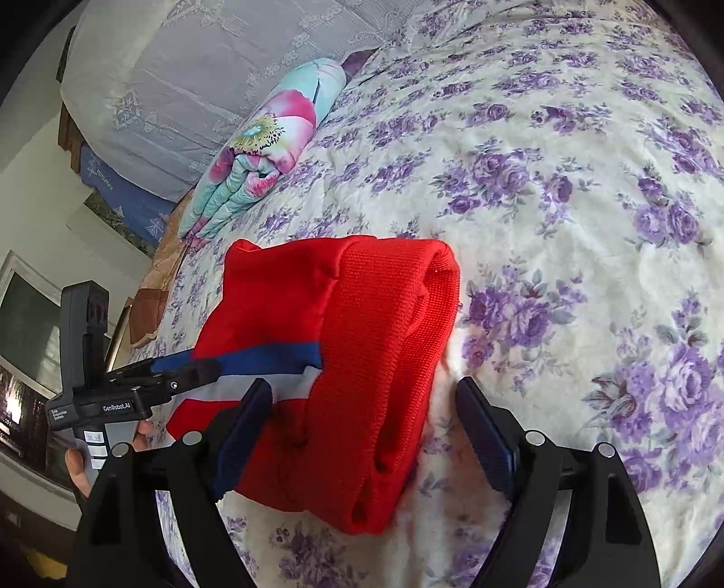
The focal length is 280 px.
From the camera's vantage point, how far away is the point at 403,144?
0.24 m

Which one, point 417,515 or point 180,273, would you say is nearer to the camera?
point 417,515

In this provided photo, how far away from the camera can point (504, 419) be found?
77 millimetres

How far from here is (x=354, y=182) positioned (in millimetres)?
256

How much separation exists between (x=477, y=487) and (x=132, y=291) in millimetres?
1854

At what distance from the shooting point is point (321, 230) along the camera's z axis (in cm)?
25.1

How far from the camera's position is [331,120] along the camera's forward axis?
449 millimetres

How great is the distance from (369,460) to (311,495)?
0.03 metres

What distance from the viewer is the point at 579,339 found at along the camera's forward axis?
3.22 inches

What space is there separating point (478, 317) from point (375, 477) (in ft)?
0.27

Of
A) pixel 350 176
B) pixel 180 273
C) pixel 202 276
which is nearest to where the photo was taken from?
pixel 350 176

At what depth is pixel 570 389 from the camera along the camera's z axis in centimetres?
7.6

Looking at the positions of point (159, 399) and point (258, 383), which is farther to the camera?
point (159, 399)

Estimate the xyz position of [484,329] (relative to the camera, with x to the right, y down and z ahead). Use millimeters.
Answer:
(53, 9, 113)

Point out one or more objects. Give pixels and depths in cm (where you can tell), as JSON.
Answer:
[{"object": "red pants", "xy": [335, 362]}, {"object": "bed", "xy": [566, 226], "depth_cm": 10.3}]

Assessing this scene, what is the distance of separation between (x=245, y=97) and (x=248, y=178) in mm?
480

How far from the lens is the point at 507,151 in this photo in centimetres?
14.7

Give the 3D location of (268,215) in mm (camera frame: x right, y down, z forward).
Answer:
(-122, -120, 330)
